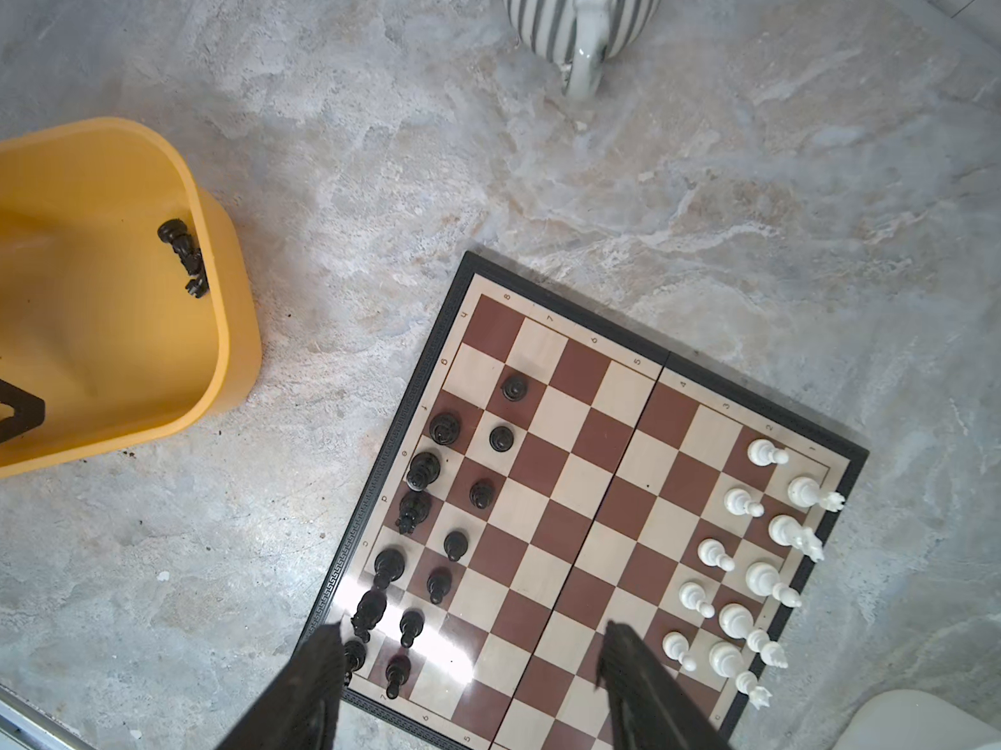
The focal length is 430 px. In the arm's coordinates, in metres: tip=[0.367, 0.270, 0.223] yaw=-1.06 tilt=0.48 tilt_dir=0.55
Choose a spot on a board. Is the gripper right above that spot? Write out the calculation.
Board: at (634, 429)
Going straight down, the gripper lands at: (472, 493)
Error right in the image ≈ 0.106 m
Error up in the image ≈ 0.038 m
Image right, in the arm's axes = (cos(yaw), sin(yaw)) = (cos(-1.06), sin(-1.06)) = (0.489, -0.872)
Image up, in the arm's axes = (-sin(yaw), cos(yaw)) = (0.872, 0.489)
Move = error right * image right + error up * image up = 0.106 * (0.489, -0.872) + 0.038 * (0.872, 0.489) = (0.085, -0.074) m
Goal = tip + move = (0.367, 0.270) + (0.085, -0.074) = (0.452, 0.196) m
Distance to move = sqrt(0.085^2 + (-0.074)^2) = 0.113 m
Lined up (within 0.02 m)? 0.113 >= 0.02, so no
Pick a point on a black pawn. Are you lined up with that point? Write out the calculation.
Black pawn: at (413, 620)
Going straight down, the gripper lands at: (472, 493)
Error right in the image ≈ -0.040 m
Error up in the image ≈ -0.079 m
Image right, in the arm's axes = (cos(yaw), sin(yaw)) = (cos(-1.06), sin(-1.06)) = (0.489, -0.872)
Image up, in the arm's axes = (-sin(yaw), cos(yaw)) = (0.872, 0.489)
Move = error right * image right + error up * image up = -0.040 * (0.489, -0.872) + (-0.079) * (0.872, 0.489) = (-0.088, -0.004) m
Goal = tip + move = (0.367, 0.270) + (-0.088, -0.004) = (0.279, 0.266) m
Distance to move = sqrt((-0.088)^2 + (-0.004)^2) = 0.088 m
Lined up (within 0.02 m)? 0.088 >= 0.02, so no
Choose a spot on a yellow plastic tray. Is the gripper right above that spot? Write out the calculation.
Yellow plastic tray: at (30, 270)
Going straight down, the gripper lands at: (472, 493)
Error right in the image ≈ -0.303 m
Error up in the image ≈ 0.145 m
Image right, in the arm's axes = (cos(yaw), sin(yaw)) = (cos(-1.06), sin(-1.06)) = (0.489, -0.872)
Image up, in the arm's axes = (-sin(yaw), cos(yaw)) = (0.872, 0.489)
Move = error right * image right + error up * image up = -0.303 * (0.489, -0.872) + 0.145 * (0.872, 0.489) = (-0.022, 0.335) m
Goal = tip + move = (0.367, 0.270) + (-0.022, 0.335) = (0.345, 0.605) m
Distance to move = sqrt((-0.022)^2 + 0.335^2) = 0.336 m
Lined up (within 0.02 m)? 0.336 >= 0.02, so no
